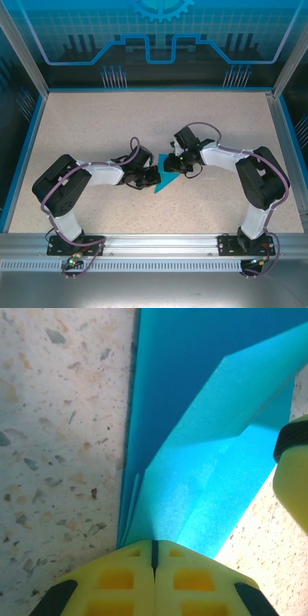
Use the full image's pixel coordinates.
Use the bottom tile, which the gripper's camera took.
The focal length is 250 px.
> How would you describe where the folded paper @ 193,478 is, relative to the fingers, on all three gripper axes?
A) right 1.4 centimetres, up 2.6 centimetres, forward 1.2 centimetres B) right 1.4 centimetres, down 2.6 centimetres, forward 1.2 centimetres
A
